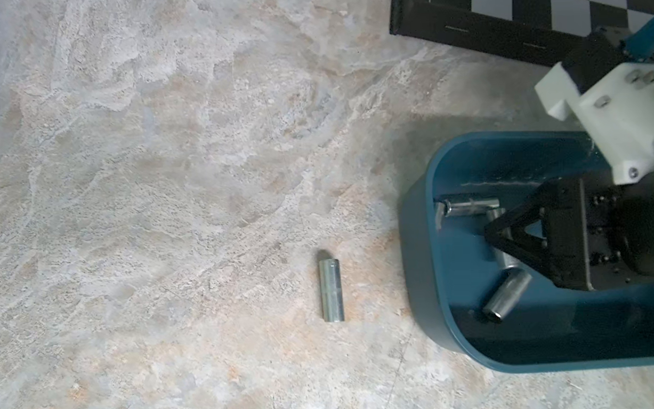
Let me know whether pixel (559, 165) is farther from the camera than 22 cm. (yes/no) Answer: Yes.
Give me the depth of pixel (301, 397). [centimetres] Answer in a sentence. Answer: Its depth is about 27.4 cm.
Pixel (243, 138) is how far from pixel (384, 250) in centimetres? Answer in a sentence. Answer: They're about 15.5 cm apart.
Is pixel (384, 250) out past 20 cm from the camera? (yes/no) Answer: Yes.
